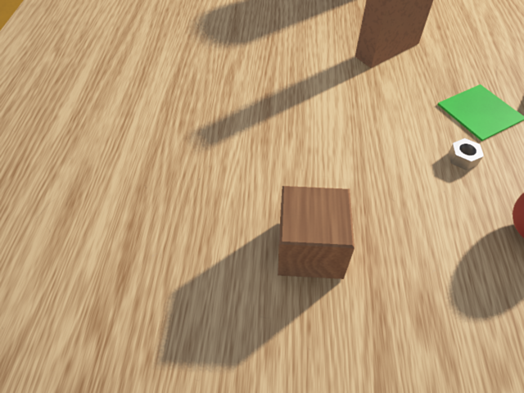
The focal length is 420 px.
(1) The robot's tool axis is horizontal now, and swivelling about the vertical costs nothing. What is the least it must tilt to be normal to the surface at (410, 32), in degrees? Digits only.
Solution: 0
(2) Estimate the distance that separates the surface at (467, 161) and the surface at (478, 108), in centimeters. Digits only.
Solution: 7
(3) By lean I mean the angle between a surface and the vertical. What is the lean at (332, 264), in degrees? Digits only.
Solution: 0
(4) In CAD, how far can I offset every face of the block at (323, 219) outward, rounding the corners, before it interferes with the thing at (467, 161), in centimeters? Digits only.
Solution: 10
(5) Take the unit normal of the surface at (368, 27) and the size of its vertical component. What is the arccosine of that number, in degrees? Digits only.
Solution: 90
